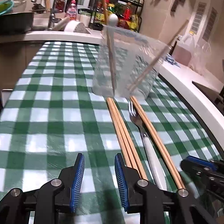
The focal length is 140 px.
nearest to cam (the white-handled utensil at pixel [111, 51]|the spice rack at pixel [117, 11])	The white-handled utensil.
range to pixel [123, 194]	7.4 cm.
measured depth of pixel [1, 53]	51.5 cm.
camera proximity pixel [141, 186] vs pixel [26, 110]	Pixel [141, 186].
